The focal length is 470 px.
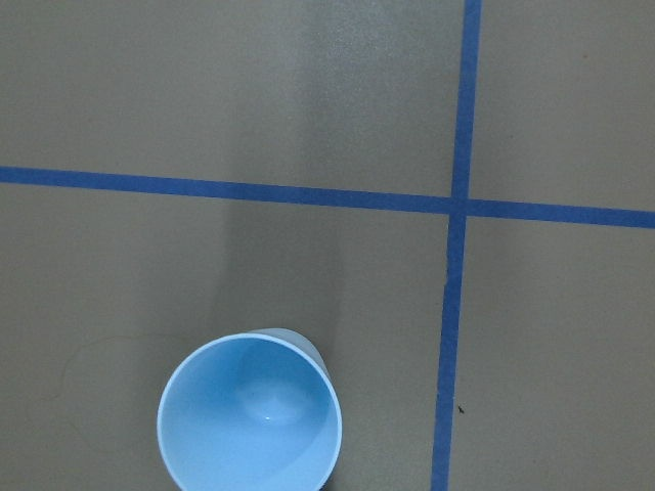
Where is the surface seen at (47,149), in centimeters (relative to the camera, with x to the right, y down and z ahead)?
(-17.2, -5.8, 28.9)

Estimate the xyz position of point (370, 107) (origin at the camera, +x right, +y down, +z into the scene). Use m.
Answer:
(0.026, -0.081, 0.282)

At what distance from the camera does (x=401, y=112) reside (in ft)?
0.924

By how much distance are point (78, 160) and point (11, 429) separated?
0.169 m

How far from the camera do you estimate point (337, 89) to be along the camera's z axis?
0.283m

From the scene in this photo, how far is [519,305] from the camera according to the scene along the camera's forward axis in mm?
277

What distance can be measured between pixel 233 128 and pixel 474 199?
0.492ft

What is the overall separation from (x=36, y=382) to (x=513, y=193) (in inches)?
12.13

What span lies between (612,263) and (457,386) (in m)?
0.115

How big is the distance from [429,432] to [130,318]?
19.0cm

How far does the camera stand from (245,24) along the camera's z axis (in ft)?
0.939

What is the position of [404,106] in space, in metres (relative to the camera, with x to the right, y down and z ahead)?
(0.046, -0.082, 0.282)

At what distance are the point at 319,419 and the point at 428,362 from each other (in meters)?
0.073

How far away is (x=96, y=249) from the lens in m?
0.286

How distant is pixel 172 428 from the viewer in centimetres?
20.5

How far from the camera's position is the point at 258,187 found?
28.4 centimetres

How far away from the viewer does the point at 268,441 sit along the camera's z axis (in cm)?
25.6

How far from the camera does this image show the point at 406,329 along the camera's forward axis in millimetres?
279
